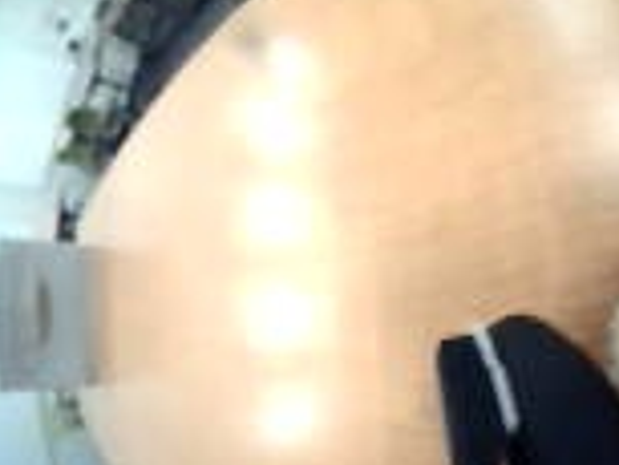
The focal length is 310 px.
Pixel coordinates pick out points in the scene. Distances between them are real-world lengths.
Between the point at x=143, y=272 and the point at x=366, y=232, the distance is 20.7 centimeters.
Between the point at x=260, y=159 and the point at x=422, y=42, the distance is 9.0 centimeters.
Between the point at x=232, y=305 and the point at x=511, y=297, the distance is 12.5 centimeters.
In this image, the point at x=78, y=155 is behind the point at x=260, y=159 by roughly 247.0 centimeters.
Of the point at x=366, y=232 and the point at x=143, y=272, the more remote from the camera is the point at x=143, y=272.
Of the point at x=232, y=305 and the point at x=422, y=42, the one with the larger depth is the point at x=232, y=305.
From where the picture was taken, the point at x=511, y=297 is about 7.5 centimeters away.
